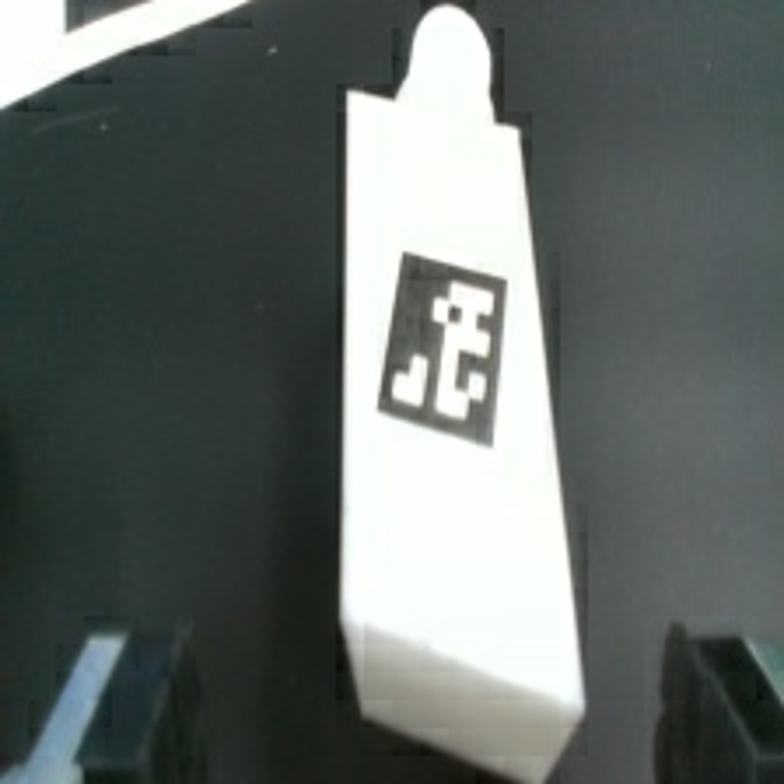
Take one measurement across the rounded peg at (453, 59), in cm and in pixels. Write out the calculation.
Actual size ≈ 2.0 cm
Opposite edges: (411, 50), (493, 69)
Size in the image = √((493 − 411)² + (69 − 50)²) = 84 px
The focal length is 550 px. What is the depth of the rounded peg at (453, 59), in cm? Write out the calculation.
Distance from the camera = focal length × actual size / size in the image = 550 × 2.0 / 84 = 13.1 cm
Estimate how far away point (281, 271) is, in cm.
14.4
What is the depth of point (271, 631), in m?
0.115
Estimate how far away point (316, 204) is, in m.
0.151
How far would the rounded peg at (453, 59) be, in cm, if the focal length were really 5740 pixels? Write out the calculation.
Distance from the camera = focal length × actual size / size in the image = 5740 × 2.0 / 84 = 136.7 cm
